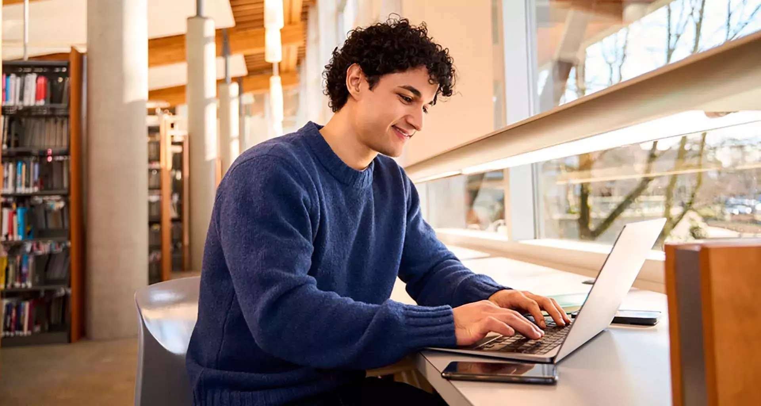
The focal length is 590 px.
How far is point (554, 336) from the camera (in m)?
0.973
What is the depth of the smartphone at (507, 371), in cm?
85.4
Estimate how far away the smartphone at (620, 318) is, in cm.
122.5
